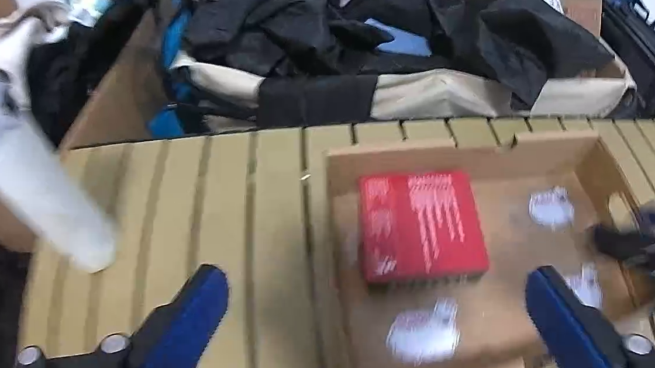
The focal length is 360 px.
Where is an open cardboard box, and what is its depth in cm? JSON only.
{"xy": [595, 159], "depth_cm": 36.4}
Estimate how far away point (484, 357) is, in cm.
27.1
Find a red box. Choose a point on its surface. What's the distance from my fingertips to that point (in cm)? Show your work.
Where the fingertips would meet: pixel (373, 258), depth: about 13.1 cm
Red box: pixel (420, 225), depth: about 30.8 cm
Ahead = object depth - fingertip depth = 30.8 - 13.1 = 17.7 cm
Right of the fingertips: about 4.1 cm
Down from the fingertips: about 1.8 cm
Distance = sqrt(ahead^2 + right^2 + down^2) = sqrt(17.7^2 + 4.1^2 + 1.8^2) = 18.3 cm
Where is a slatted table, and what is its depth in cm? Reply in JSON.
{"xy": [173, 202], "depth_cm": 34.5}
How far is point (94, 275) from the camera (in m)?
0.28
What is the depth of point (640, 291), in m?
0.29
